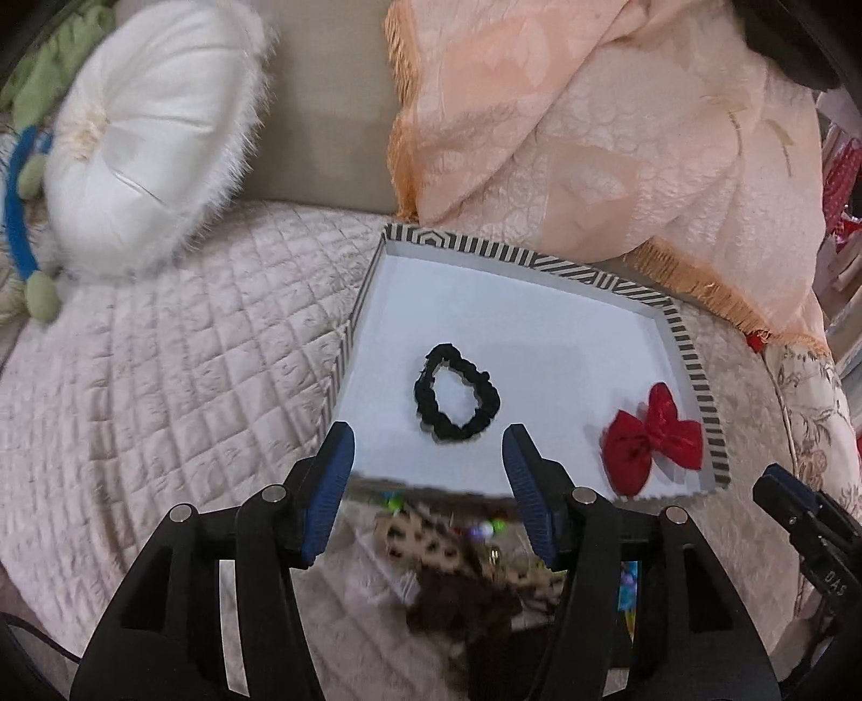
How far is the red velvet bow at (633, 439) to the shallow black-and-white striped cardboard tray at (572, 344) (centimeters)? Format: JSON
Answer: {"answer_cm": 10.5}
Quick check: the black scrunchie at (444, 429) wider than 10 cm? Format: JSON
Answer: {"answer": false}
